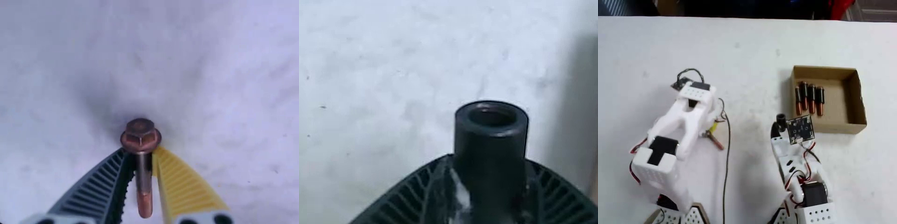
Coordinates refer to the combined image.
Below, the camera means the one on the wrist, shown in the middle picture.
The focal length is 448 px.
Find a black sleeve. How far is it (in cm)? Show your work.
Position in the image: (490, 161)
Endpoints: (453, 173), (525, 176)
Apparent size = sqrt((525 - 453)^2 + (176 - 173)^2) = 72 px
Actual size ≈ 2.0 cm
Distance = focal length * actual size / apparent size = 448 * 2.0 / 72 = 12.4 cm
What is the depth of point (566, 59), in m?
0.257
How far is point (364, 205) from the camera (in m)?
0.199
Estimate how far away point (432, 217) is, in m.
0.112
